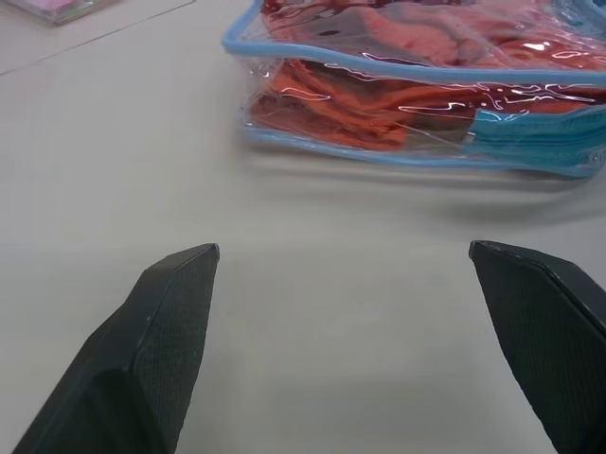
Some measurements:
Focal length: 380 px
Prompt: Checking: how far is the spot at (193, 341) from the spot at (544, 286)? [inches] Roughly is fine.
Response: 3

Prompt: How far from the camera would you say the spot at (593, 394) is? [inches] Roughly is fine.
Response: 2

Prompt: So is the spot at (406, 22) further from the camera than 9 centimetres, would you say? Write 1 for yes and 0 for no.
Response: 1

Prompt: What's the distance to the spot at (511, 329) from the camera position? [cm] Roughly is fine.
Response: 8

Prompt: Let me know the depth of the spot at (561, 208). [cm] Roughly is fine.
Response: 16

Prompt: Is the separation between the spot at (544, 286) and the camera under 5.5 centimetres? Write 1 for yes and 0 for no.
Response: 0

